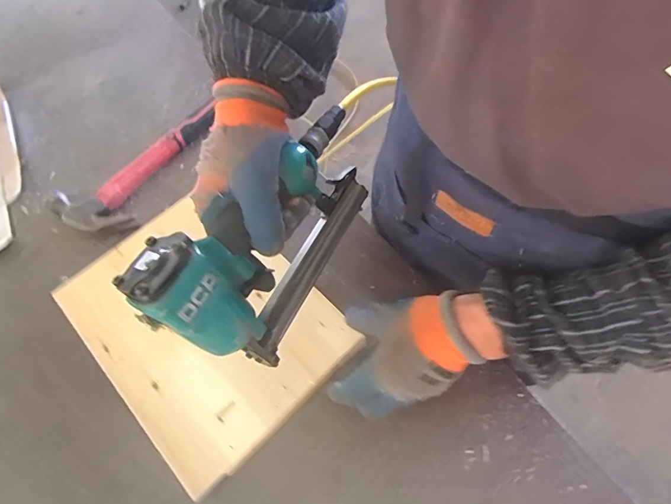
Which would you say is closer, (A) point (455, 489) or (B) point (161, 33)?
(A) point (455, 489)

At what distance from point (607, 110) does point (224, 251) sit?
0.280 meters

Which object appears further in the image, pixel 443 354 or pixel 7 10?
pixel 7 10

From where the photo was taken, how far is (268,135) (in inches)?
14.06

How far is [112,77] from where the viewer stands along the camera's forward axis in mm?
743

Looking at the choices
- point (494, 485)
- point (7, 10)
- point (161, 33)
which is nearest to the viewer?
point (494, 485)

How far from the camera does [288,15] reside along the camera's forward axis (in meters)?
0.352

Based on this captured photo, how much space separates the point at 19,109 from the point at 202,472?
24.89 inches

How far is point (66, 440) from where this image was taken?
0.468 metres

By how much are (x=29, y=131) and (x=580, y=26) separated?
0.770m

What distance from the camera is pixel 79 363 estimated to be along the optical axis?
1.660 ft

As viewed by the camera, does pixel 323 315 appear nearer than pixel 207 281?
No

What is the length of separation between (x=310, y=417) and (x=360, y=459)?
69mm

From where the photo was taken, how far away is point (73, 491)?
1.459ft

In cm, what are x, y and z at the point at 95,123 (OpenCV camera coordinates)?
(-38.2, -20.5, 69.8)

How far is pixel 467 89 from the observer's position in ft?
0.909

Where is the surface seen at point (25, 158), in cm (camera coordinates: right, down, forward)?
(-46.3, -14.0, 66.2)

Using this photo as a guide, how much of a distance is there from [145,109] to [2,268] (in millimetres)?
309

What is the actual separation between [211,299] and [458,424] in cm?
30.2

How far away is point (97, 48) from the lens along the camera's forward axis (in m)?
0.779

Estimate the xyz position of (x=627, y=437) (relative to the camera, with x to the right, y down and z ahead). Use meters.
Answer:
(0.787, 0.498, 1.100)

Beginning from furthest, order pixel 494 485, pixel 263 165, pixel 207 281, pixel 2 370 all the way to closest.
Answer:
pixel 2 370, pixel 494 485, pixel 263 165, pixel 207 281

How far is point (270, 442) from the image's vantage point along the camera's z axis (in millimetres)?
454
